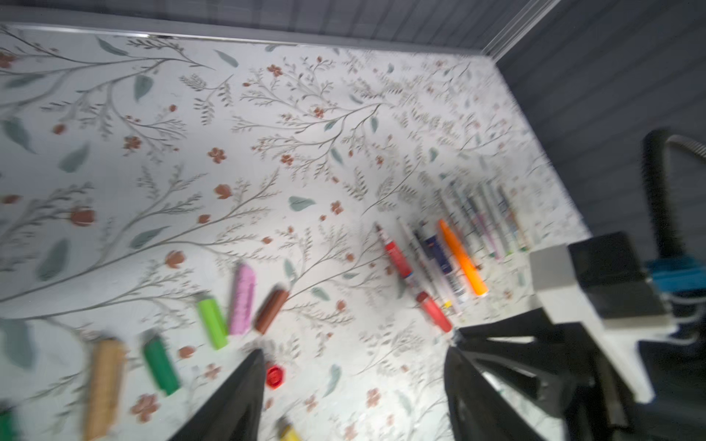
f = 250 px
(1) Would the gripper have to move left or right to meet the red pen cap at (427, 304)?
(A) right
(B) left
Solution: (A) right
(2) The red pen cap at (427, 304): how far in front of the fingers, along the direction the hand points?
(A) 70 mm
(B) 268 mm
(C) 109 mm
(D) 171 mm
Solution: (D) 171 mm
